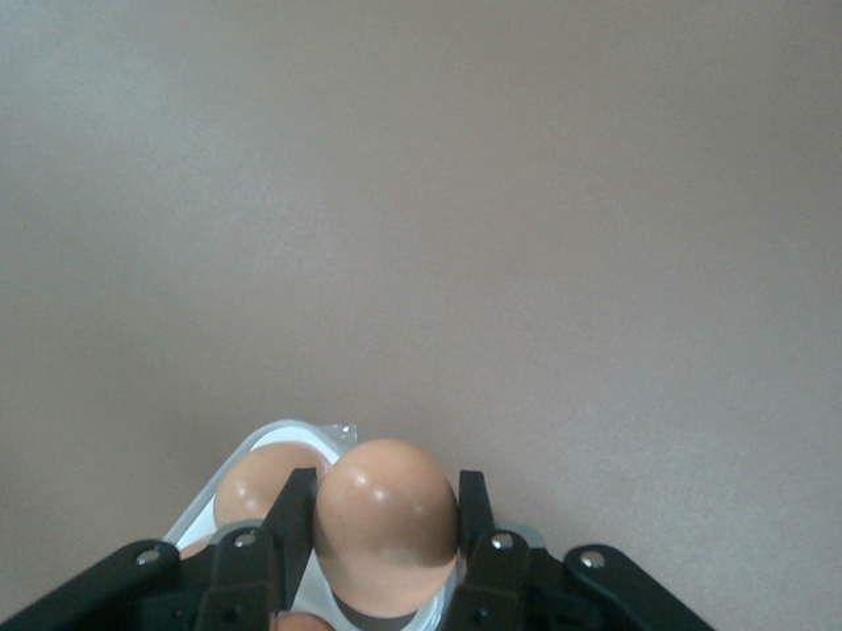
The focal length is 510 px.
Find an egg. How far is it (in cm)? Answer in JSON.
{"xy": [253, 483], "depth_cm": 18.1}
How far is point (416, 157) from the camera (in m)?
0.29
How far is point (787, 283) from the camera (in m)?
0.22
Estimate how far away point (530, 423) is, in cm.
22.1
